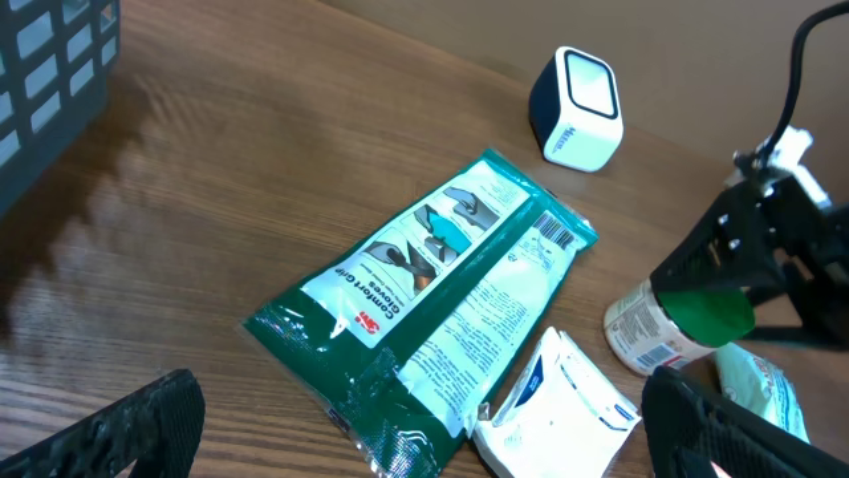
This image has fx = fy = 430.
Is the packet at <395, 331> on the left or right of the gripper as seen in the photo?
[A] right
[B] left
[B]
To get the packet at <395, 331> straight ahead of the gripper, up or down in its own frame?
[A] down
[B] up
[A]
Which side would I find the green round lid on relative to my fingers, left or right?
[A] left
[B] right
[B]
